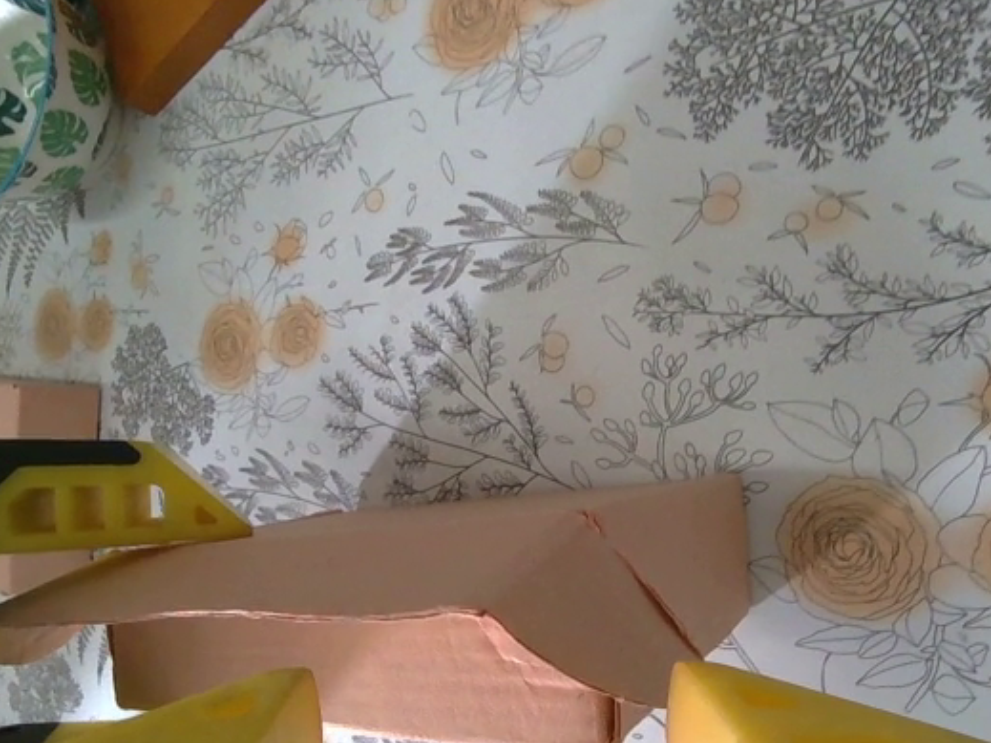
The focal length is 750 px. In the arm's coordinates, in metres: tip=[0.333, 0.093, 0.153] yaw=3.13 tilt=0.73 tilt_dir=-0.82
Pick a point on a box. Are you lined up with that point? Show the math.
Box: at (514, 623)
Where the gripper would land if it went straight down: (602, 645)
Offset right in the picture ≈ -0.006 m
Offset up in the picture ≈ 0.006 m
Picture right, in the arm's axes = (cos(yaw), sin(yaw)) = (cos(3.13), sin(3.13)) = (-1.000, 0.012)
Picture up, in the arm's axes = (-sin(yaw), cos(yaw)) = (-0.012, -1.000)
Move = offset right × picture right + offset up × picture up = -0.006 × (-1.000, 0.012) + 0.006 × (-0.012, -1.000) = (0.006, -0.006) m
New position = tip + move = (0.333, 0.093) + (0.006, -0.006) = (0.339, 0.087) m
Distance to move = √(0.006² + (-0.006)²) = 0.008 m
Lined up (within 0.02 m)? 0.008 < 0.02, so yes
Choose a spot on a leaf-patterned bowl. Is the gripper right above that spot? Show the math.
Leaf-patterned bowl: at (18, 102)
Where the gripper would land if it went straight down: (602, 645)
Offset right in the picture ≈ -0.363 m
Offset up in the picture ≈ 0.230 m
Picture right, in the arm's axes = (cos(yaw), sin(yaw)) = (cos(3.13), sin(3.13)) = (-1.000, 0.012)
Picture up, in the arm's axes = (-sin(yaw), cos(yaw)) = (-0.012, -1.000)
Move = offset right × picture right + offset up × picture up = -0.363 × (-1.000, 0.012) + 0.230 × (-0.012, -1.000) = (0.360, -0.234) m
New position = tip + move = (0.333, 0.093) + (0.360, -0.234) = (0.693, -0.141) m
Distance to move = √(0.360² + (-0.234)²) = 0.429 m
Lined up (within 0.02 m)? 0.429 ≥ 0.02, so no
